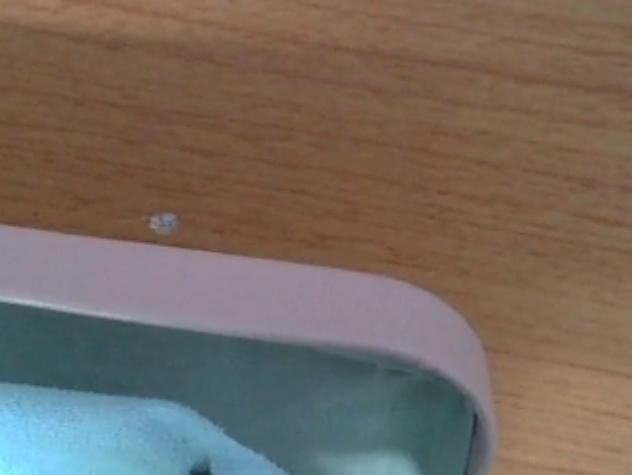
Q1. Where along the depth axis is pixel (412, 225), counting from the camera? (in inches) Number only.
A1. 5.0

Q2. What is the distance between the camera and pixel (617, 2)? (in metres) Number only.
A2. 0.123

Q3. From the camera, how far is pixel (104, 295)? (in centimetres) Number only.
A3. 9.1

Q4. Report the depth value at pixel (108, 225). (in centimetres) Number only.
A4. 13.0

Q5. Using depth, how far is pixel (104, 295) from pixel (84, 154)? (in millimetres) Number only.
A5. 46

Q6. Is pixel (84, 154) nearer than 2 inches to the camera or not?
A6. No.

